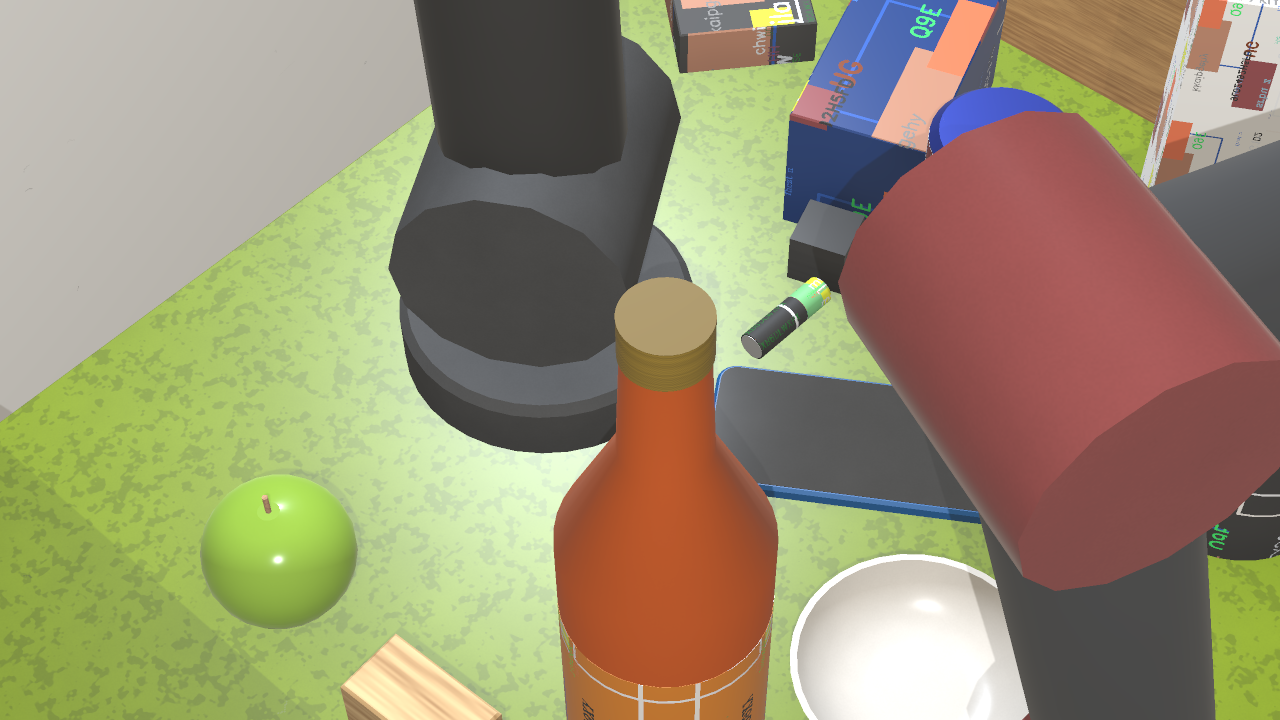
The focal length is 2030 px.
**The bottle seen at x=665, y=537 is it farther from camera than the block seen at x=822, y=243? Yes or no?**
No.

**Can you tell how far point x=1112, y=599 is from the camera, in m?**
0.432

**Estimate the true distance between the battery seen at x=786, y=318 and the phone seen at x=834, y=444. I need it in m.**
0.073

